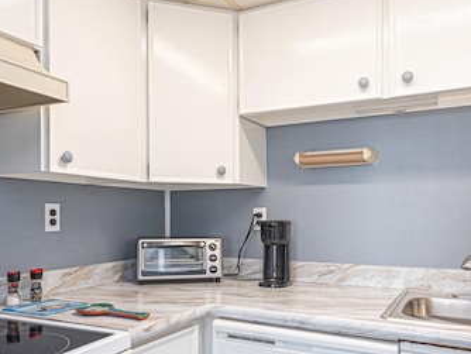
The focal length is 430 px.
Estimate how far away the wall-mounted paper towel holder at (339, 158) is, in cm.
199.4
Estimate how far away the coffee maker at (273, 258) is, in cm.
200.8
